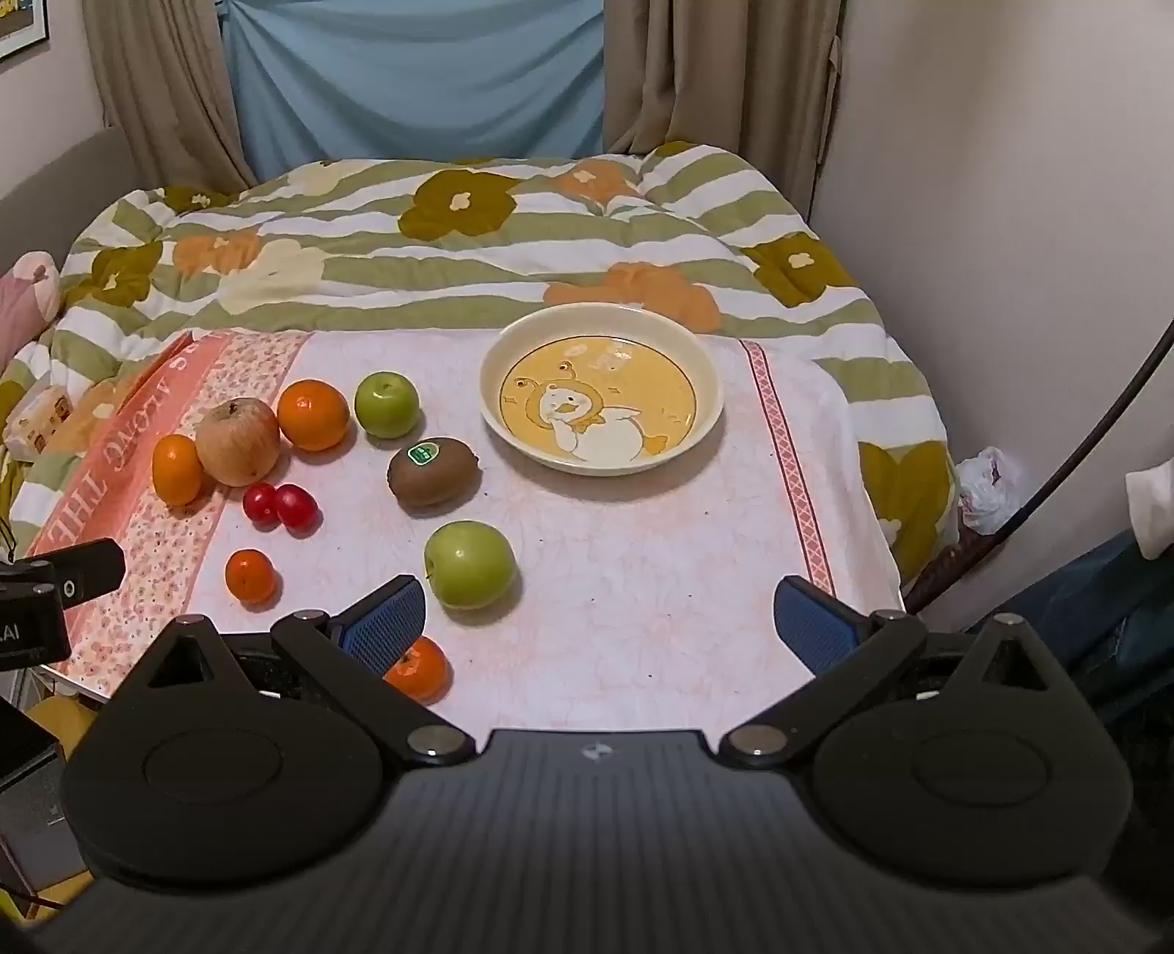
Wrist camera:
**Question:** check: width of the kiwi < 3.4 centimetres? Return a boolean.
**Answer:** False

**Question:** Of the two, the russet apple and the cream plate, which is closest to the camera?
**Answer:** The russet apple.

